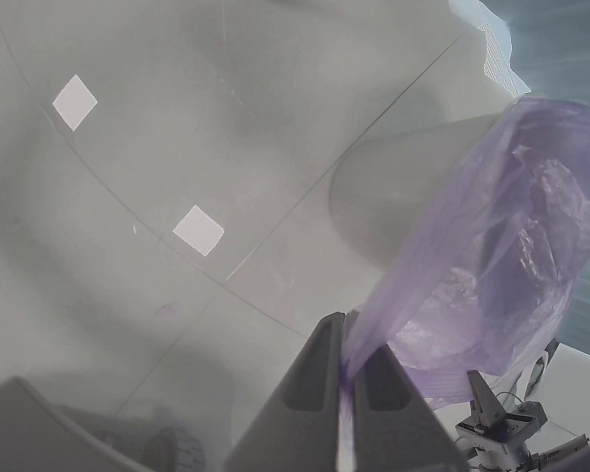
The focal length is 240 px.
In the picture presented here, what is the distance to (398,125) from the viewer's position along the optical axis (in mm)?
329

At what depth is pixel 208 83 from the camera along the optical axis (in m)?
0.25

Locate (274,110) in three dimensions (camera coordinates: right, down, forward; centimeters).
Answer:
(-3.1, -15.6, 27.6)

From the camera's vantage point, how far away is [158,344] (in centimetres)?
32.0

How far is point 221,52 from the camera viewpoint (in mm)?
236

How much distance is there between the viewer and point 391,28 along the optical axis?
0.27m

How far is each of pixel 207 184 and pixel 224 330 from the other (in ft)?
0.68

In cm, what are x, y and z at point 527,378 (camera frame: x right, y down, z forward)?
(132.2, 96.3, 92.9)

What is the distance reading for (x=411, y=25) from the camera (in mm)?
279

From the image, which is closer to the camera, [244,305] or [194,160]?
[194,160]

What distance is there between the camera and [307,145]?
301mm

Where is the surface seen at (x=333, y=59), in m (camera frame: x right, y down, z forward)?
(0.046, -0.245, 0.272)

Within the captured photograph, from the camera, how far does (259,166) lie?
0.29 metres

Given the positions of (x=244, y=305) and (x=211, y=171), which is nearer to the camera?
(x=211, y=171)

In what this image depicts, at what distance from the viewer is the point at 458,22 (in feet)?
0.97

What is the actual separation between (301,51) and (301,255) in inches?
11.14

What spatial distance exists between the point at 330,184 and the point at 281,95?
0.451 feet

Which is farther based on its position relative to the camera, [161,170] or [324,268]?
[324,268]

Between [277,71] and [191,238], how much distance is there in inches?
9.34

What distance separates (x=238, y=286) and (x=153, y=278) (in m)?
0.11

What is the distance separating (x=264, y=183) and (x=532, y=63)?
2.139 ft
